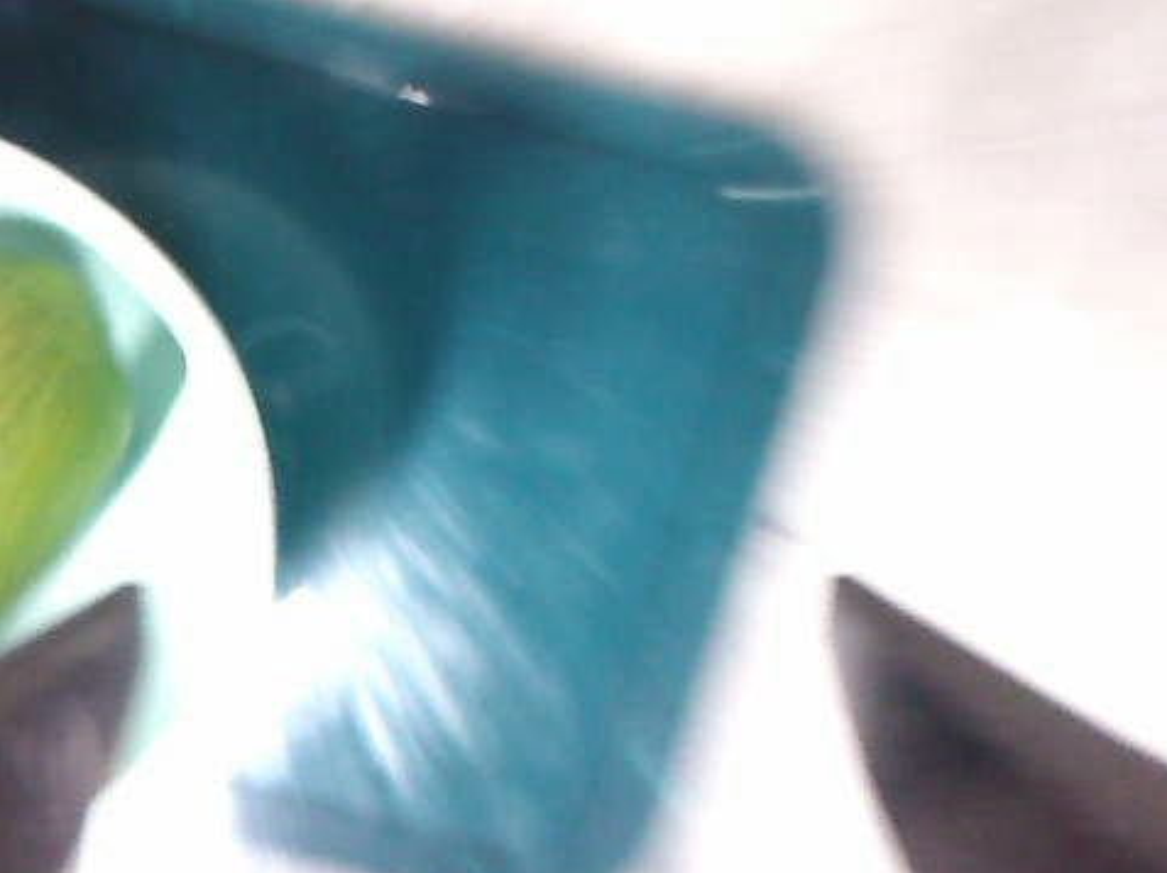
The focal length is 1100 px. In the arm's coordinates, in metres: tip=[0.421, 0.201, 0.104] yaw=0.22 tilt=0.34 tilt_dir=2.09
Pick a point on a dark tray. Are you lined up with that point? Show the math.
Dark tray: at (507, 289)
Where the gripper would land: (533, 490)
Offset right in the image ~ -0.005 m
Offset up in the image ~ 0.036 m
Image right, in the arm's axes = (cos(yaw), sin(yaw)) = (cos(0.22), sin(0.22)) = (0.976, 0.218)
Image up, in the arm's axes = (-sin(yaw), cos(yaw)) = (-0.218, 0.976)
Move = offset right * image right + offset up * image up = -0.005 * (0.976, 0.218) + 0.036 * (-0.218, 0.976) = (-0.013, 0.034) m
Target = tip + move = (0.421, 0.201) + (-0.013, 0.034) = (0.408, 0.235) m
Distance to move = sqrt((-0.013)**2 + 0.034**2) = 0.036 m
Lined up (within 0.02 m)? 0.036 >= 0.02, so no
